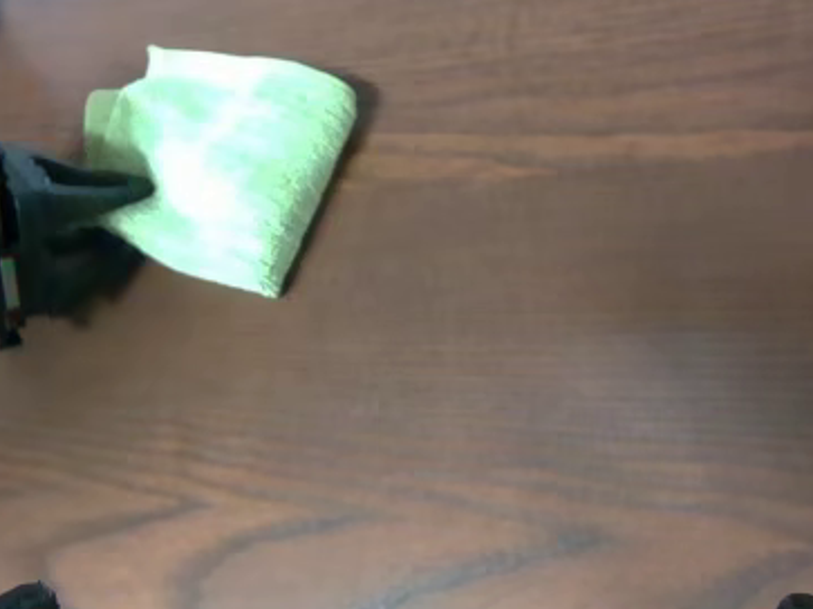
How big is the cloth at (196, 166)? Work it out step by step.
True size ~ 12.4 cm
Edge pixels: (157, 259), (244, 57)
Size in pixels = sqrt((244 - 157)**2 + (259 - 57)**2) = 220 px
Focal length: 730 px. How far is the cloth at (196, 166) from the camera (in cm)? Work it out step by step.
Distance from the camera = focal length * true size / size in pixels = 730 * 12.4 / 220 = 41.1 cm
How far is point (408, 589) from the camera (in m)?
0.32
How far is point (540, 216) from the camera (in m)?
0.36
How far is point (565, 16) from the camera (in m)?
0.40
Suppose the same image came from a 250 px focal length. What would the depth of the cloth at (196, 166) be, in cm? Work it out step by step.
Distance from the camera = focal length * true size / size in pixels = 250 * 12.4 / 220 = 14.1 cm
